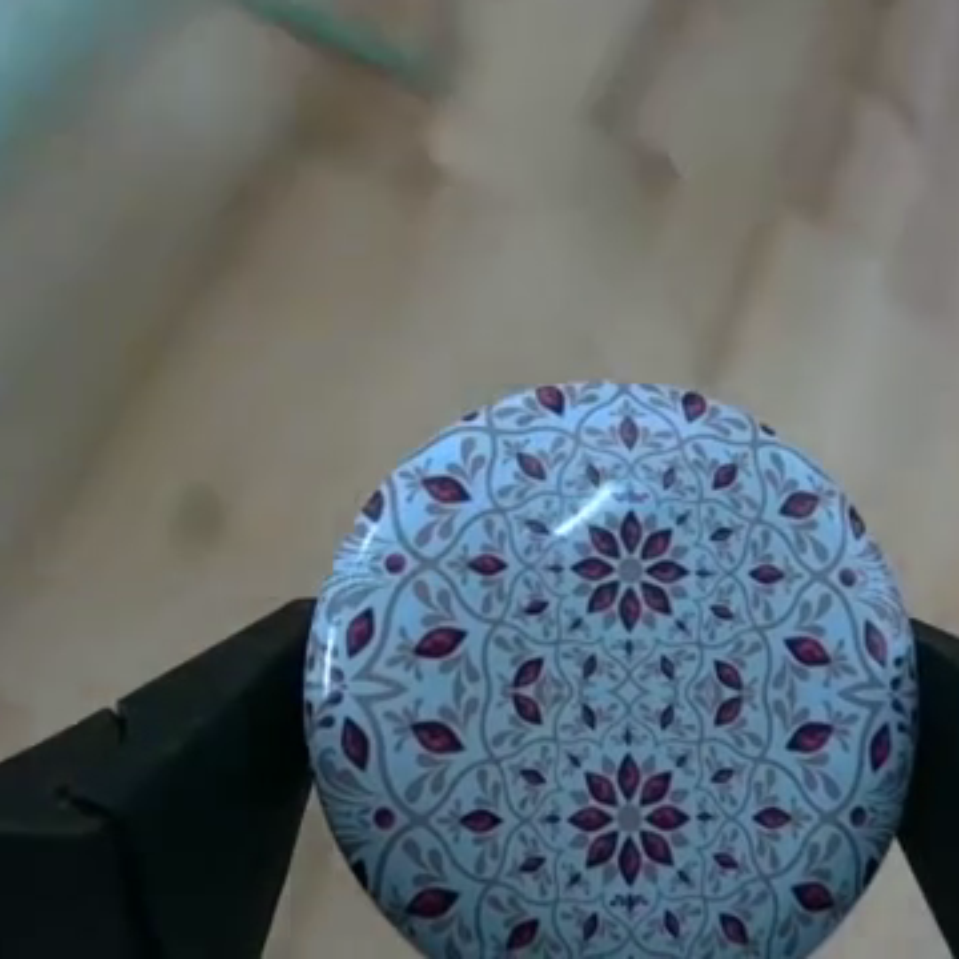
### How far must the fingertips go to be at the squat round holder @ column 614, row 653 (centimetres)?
2.7 centimetres, roughly.

